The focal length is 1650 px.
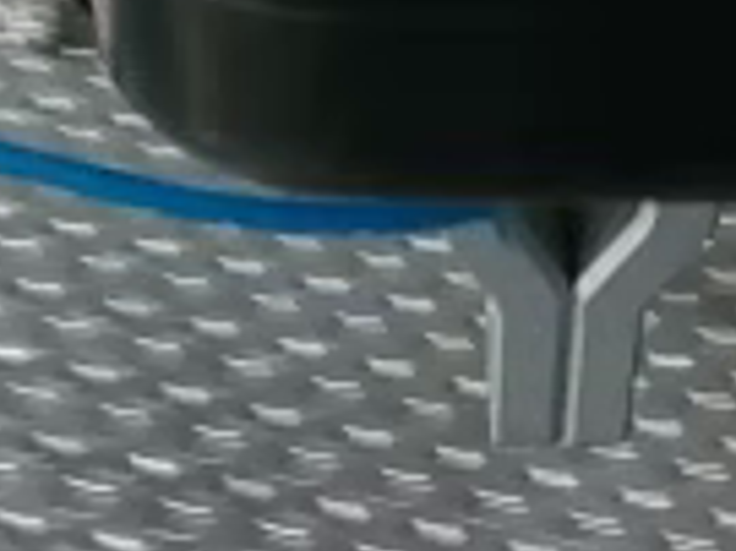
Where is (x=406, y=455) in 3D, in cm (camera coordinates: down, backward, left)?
(3.7, -34.2, -0.8)

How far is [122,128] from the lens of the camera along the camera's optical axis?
0.408 meters

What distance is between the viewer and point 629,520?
0.336 m

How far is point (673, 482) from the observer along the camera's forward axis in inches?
13.64

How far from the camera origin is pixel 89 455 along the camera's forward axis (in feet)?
1.101

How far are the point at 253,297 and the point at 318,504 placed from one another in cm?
5.8

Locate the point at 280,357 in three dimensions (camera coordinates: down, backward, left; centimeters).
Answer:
(1.8, -36.1, 1.9)

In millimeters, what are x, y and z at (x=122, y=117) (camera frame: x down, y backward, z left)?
(-39, -409, 60)

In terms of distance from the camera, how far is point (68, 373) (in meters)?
0.351

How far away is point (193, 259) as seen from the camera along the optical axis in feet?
1.240

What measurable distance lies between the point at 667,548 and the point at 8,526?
13.1 centimetres

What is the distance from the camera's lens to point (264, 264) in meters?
0.378

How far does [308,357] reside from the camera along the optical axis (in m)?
0.360

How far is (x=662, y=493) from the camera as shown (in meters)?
0.342

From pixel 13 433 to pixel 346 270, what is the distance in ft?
0.280
